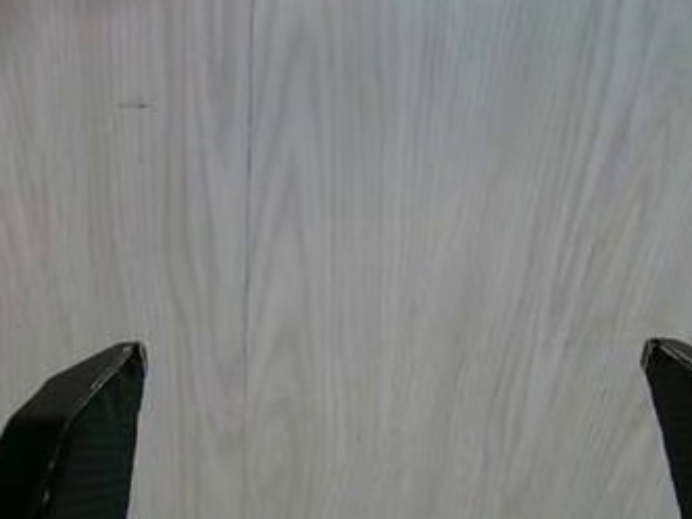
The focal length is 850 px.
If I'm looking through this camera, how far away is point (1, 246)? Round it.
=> Around 0.33 metres
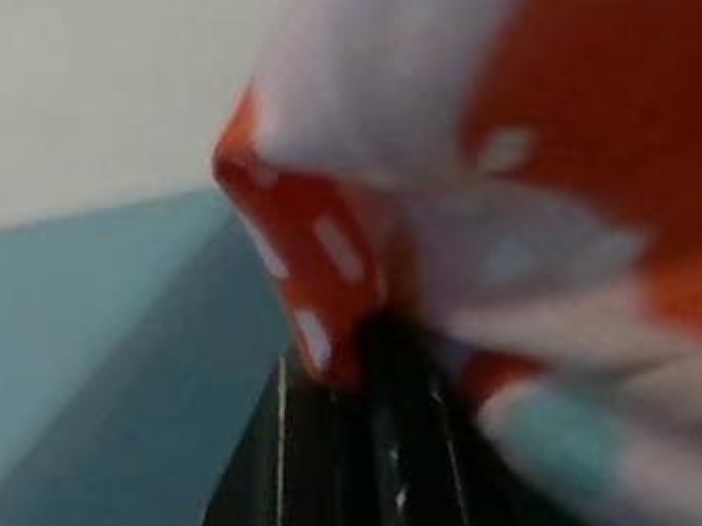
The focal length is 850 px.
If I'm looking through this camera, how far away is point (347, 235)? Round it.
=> Around 0.08 metres
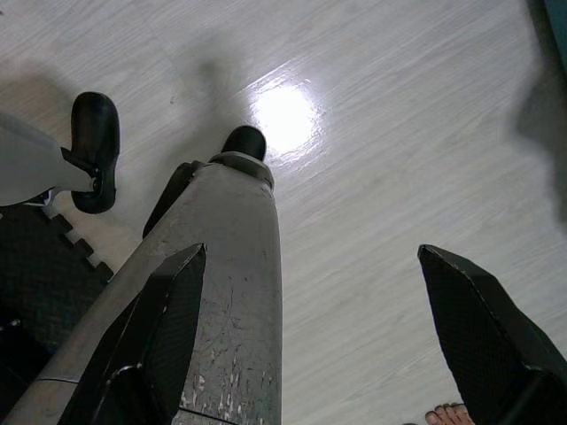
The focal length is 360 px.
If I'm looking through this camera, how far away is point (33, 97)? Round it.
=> Around 0.53 metres
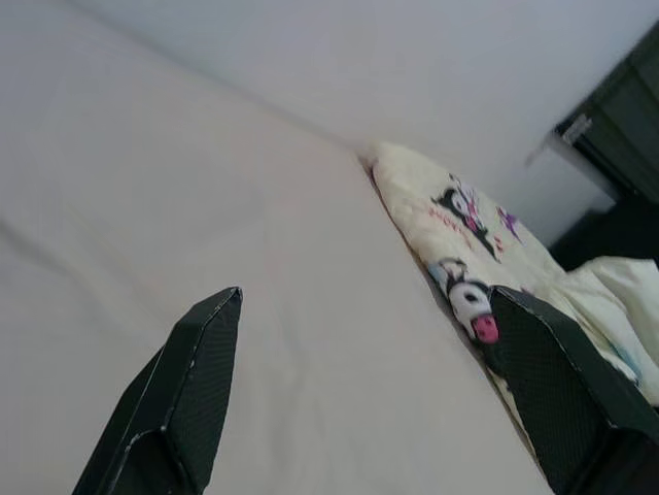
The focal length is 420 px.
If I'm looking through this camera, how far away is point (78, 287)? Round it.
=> Around 0.30 metres
